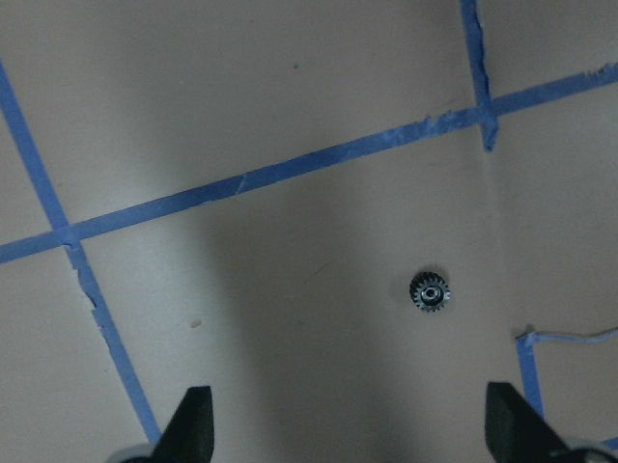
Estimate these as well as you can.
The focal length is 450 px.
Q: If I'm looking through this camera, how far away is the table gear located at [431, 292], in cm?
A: 25
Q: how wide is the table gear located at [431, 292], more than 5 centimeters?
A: no
